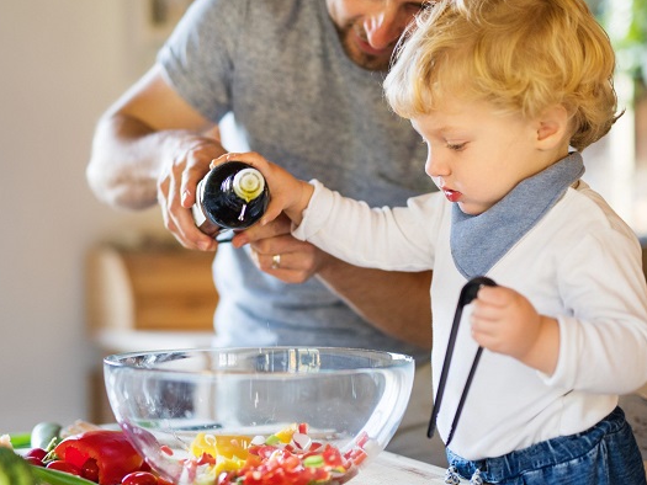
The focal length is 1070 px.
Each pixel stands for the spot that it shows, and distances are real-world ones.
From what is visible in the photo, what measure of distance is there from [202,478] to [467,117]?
43cm

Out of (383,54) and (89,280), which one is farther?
(89,280)

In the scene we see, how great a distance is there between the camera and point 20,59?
112 inches

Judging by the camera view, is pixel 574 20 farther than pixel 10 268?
No

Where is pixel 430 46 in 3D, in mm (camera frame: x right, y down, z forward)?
(107, -196, 1076)

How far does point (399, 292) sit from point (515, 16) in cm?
53

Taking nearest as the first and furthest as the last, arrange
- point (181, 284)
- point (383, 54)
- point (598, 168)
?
point (383, 54) → point (181, 284) → point (598, 168)

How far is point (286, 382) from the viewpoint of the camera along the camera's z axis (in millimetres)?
944

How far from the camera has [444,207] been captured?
123 centimetres

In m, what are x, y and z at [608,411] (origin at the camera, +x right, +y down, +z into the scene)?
(0.28, 0.17, 1.06)

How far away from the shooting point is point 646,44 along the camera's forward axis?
393cm

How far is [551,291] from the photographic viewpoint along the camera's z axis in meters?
1.05

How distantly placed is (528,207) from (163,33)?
6.96 feet

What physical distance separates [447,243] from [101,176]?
0.71 meters

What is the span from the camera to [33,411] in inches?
115

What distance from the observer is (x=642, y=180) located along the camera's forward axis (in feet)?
13.7

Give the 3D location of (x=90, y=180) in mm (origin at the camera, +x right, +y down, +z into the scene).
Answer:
(-388, -104, 1769)

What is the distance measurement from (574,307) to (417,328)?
562 mm

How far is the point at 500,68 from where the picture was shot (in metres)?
1.04

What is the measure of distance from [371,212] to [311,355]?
23 centimetres

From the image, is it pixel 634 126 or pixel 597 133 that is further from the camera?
pixel 634 126

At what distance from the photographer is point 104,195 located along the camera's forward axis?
5.73ft

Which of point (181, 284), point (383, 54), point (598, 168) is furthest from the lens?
point (598, 168)
